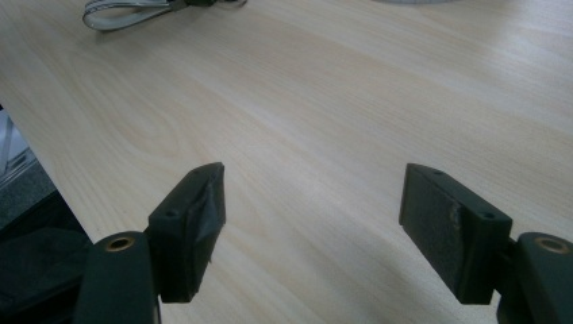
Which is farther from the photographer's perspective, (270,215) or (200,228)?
(270,215)

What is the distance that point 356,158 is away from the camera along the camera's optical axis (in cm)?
15.6

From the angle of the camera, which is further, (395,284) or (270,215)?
(270,215)

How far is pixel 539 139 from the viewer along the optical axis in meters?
0.144

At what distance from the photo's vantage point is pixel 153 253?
6.5cm

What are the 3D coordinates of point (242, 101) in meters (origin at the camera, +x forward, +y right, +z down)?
(0.190, -0.028, -0.039)

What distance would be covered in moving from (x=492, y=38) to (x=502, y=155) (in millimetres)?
88

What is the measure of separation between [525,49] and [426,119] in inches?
3.16

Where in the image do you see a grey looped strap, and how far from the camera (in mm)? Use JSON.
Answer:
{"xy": [125, 15], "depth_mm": 273}

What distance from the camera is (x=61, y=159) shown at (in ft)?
0.629

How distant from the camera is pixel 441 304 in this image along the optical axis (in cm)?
11.6

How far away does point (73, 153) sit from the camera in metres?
0.193

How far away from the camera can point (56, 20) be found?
0.290m

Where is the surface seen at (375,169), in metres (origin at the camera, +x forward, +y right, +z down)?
(0.151, 0.046, 0.004)

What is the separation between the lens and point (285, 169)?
0.159m

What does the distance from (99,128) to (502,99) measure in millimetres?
250

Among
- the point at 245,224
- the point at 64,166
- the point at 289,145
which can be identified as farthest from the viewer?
the point at 64,166

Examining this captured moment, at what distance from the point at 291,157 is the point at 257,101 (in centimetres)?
4.9
